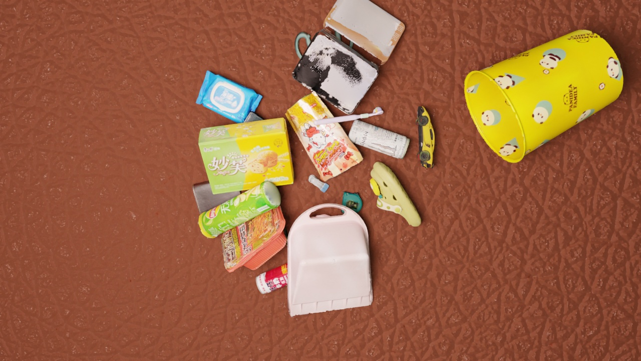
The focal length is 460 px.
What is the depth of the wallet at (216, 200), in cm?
121.2
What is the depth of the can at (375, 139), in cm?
114.7
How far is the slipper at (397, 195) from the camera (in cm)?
114.4
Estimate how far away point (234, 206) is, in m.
1.110
